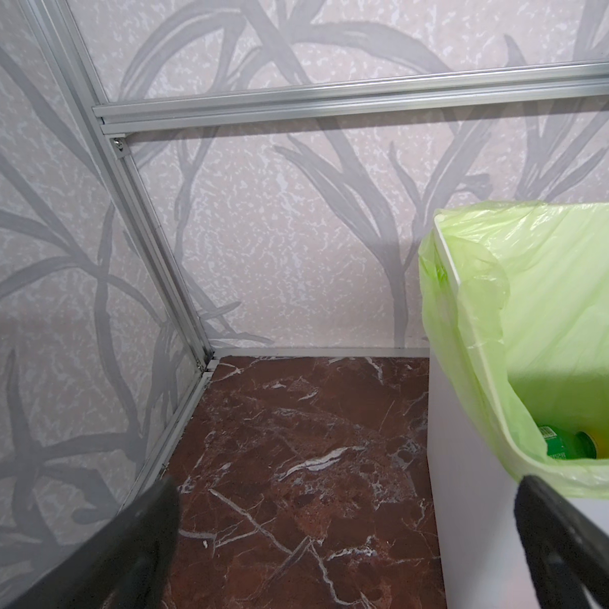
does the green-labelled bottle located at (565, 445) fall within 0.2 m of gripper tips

No.

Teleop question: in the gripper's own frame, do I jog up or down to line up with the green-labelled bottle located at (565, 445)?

Down.

